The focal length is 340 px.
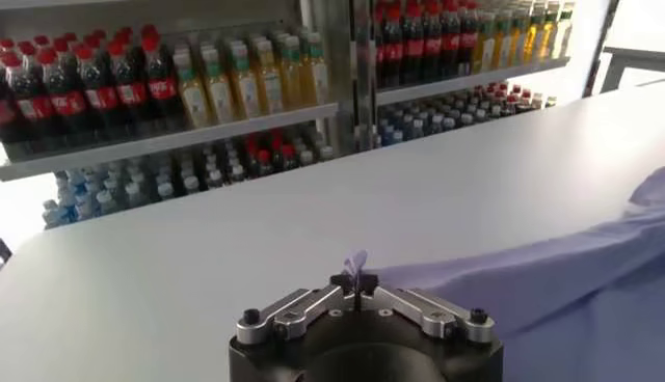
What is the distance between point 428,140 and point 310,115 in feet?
1.690

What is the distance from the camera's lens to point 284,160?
1070 mm

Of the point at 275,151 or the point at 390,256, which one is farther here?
the point at 275,151

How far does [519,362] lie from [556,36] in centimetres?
140.2

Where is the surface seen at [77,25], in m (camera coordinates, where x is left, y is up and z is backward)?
(0.753, 0.505, -1.002)

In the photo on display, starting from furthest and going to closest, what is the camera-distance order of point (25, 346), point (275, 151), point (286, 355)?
point (275, 151) > point (25, 346) > point (286, 355)

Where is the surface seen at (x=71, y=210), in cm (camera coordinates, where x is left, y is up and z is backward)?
(74.1, -3.8, -96.3)

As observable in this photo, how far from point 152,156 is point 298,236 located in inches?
36.46

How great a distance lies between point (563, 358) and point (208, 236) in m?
0.361

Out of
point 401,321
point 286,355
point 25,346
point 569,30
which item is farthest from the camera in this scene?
point 569,30

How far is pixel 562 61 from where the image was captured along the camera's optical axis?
129.4 cm

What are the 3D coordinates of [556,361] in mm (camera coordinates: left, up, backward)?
(-164, -121, -249)

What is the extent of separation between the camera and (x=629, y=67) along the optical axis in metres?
1.125

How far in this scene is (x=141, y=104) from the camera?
0.870 metres

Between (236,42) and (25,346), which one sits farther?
(236,42)

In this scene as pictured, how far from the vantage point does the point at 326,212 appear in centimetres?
43.0

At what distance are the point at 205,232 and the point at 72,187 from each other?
884 millimetres

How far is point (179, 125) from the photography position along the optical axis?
932 mm

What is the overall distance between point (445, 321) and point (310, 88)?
94.5 cm

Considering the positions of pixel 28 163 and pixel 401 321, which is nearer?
pixel 401 321

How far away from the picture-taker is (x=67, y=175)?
1.082 meters

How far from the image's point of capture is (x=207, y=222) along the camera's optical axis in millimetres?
425

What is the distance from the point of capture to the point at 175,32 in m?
1.088
